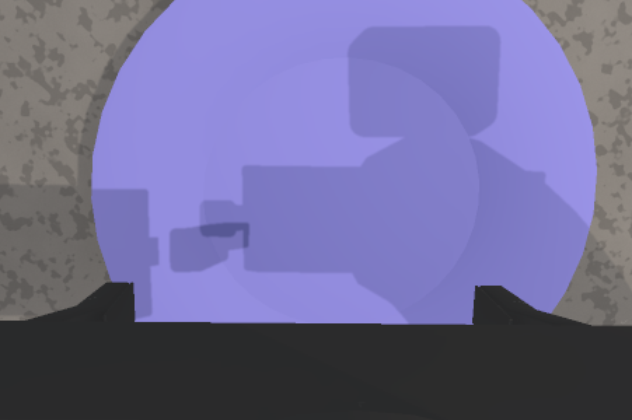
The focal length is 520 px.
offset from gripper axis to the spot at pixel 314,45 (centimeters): right: 0.8, then up: 8.0
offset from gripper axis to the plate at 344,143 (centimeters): right: 2.3, then up: 3.5
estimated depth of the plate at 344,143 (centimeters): 24.5
